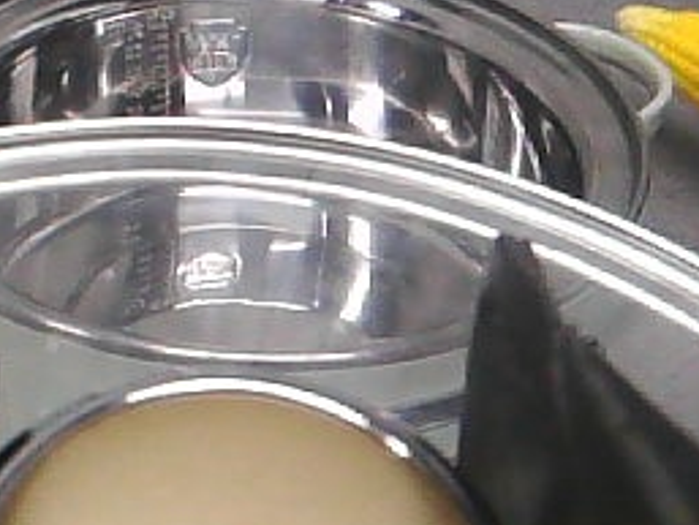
which of pixel 509,17 and pixel 665,14 does the camera see from farther away
[a] pixel 509,17
[b] pixel 665,14

[b] pixel 665,14

Ranking pixel 594,82 and pixel 208,499 by distance from the camera, which comes out farther?
[a] pixel 594,82
[b] pixel 208,499

[a] pixel 594,82

How far off is pixel 550,66 from whoever took this picture?
[a] 44.9 centimeters
[b] 22.4 centimeters

[a] 44.9 centimeters

dist pixel 550,66 to pixel 531,31?
[a] 18.9 centimeters
[b] 4.0 centimeters
[c] 1.9 centimeters
[d] 8.7 centimeters

[c] 1.9 centimeters

Find the depth of pixel 531,31.
[a] 46.0 centimeters
[b] 67.7 centimeters

[a] 46.0 centimeters

Give me the range from the camera to pixel 567,325.
[a] 17.3 centimeters
[b] 11.5 centimeters

[b] 11.5 centimeters

